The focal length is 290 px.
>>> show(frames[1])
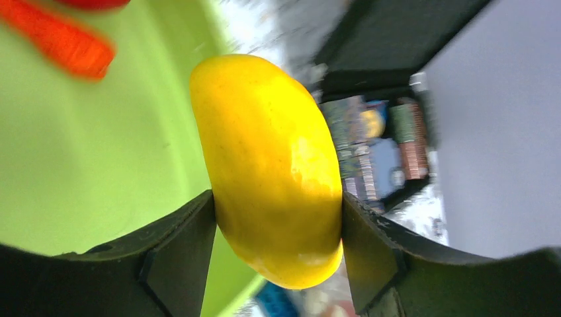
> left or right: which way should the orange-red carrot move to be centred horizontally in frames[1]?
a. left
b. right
b. right
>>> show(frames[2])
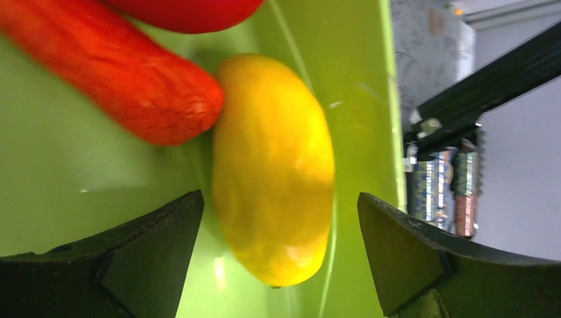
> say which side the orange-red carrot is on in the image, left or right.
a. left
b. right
a. left
